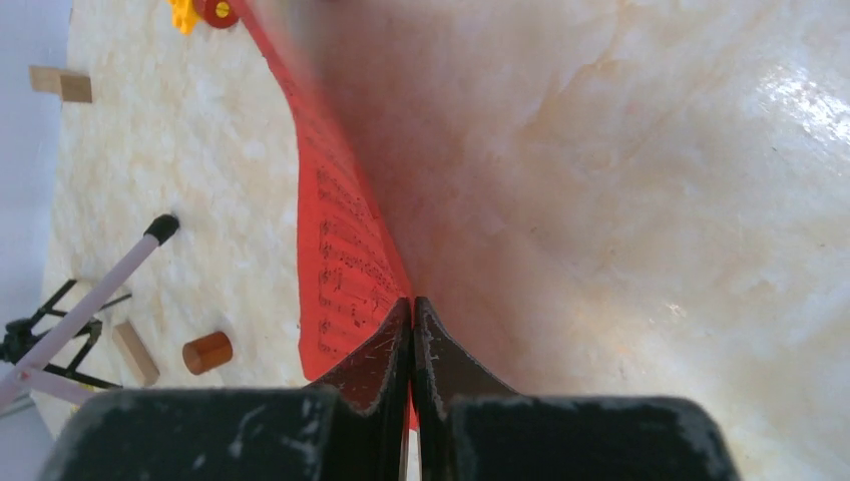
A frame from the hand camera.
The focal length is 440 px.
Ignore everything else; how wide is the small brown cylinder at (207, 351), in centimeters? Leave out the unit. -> 3
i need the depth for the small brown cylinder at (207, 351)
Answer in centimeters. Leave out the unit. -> 36
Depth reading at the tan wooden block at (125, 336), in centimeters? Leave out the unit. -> 48
